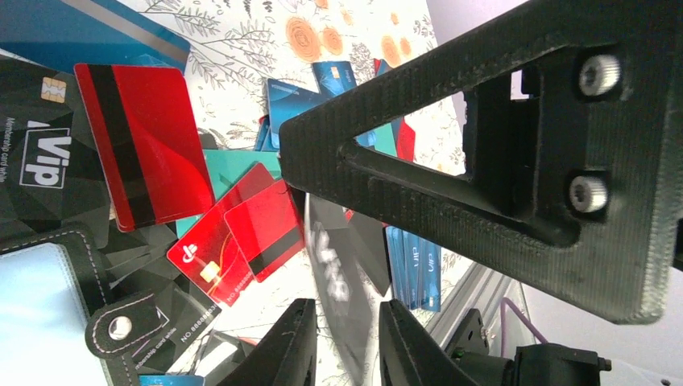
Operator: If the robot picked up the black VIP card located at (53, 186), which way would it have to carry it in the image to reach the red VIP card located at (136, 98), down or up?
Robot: Up.
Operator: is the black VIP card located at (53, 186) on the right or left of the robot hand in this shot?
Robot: Left.
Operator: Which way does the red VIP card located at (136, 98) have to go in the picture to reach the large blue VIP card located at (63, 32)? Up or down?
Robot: Up.
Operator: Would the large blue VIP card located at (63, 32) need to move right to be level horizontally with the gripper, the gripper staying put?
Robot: Yes.
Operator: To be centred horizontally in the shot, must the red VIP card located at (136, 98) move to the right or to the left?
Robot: Right.
